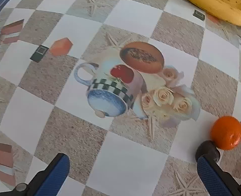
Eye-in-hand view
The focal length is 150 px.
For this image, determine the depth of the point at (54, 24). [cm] 19.3 cm
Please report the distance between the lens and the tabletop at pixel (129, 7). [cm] 19.9 cm
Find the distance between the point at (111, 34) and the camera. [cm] 18.5 cm
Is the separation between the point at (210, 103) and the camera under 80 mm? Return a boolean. false
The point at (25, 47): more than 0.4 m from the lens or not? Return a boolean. false
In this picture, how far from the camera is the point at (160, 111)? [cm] 15.6 cm
